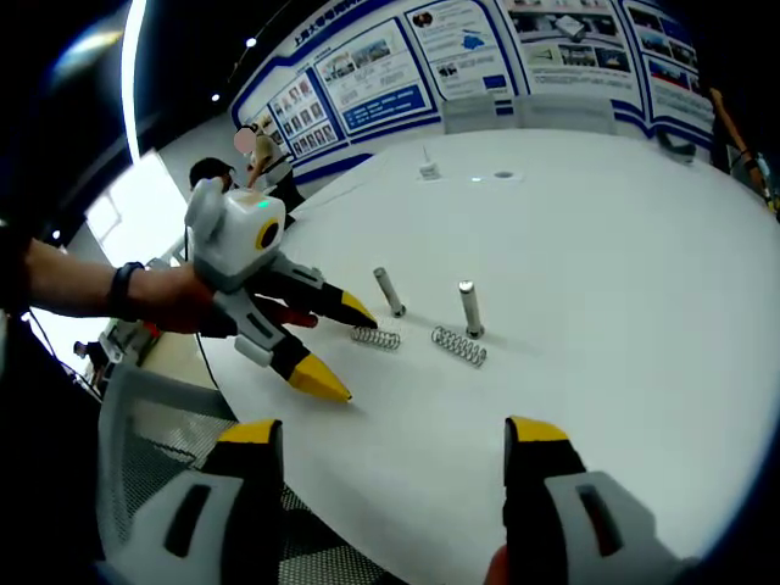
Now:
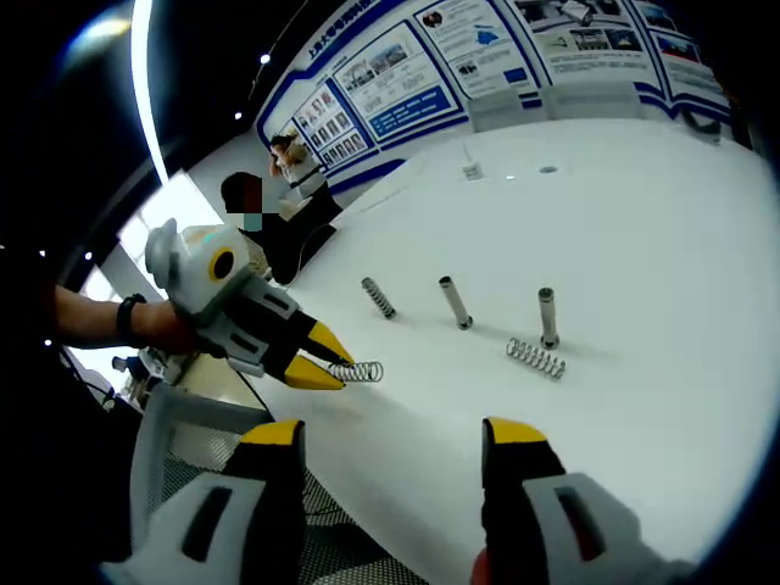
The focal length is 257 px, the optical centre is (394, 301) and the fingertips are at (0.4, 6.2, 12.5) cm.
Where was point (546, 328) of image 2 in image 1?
[469, 319]
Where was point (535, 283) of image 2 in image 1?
[462, 277]
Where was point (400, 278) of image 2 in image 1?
[344, 267]
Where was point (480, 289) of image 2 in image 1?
[415, 281]
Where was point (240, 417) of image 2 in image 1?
[195, 397]
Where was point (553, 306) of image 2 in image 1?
[475, 299]
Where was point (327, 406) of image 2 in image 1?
[288, 397]
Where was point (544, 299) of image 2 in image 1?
[464, 291]
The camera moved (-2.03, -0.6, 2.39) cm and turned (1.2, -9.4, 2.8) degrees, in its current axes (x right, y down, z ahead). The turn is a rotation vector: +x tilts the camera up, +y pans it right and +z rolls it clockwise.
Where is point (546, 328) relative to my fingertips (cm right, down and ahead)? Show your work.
In image 1: (469, 319)
Lens distortion: too large to triangulate
Estimated depth ≈ 17.0 cm
Right of the camera ≈ 11.6 cm
Down from the camera ≈ 2.0 cm
From the fingertips = (right, down, depth) - fingertips = (11.6, 2.0, 17.0) - (0.4, 6.2, 12.5) = (11.2, -4.2, 4.5) cm
Would closing now pinch that exact spot? no
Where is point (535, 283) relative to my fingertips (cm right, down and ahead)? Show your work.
In image 1: (462, 277)
Lens distortion: too large to triangulate
Estimated depth ≈ 23.4 cm
Right of the camera ≈ 14.4 cm
Down from the camera ≈ -1.9 cm
From the fingertips = (right, down, depth) - fingertips = (14.4, -1.9, 23.4) - (0.4, 6.2, 12.5) = (14.0, -8.1, 10.9) cm
Would closing now pinch that exact spot? no
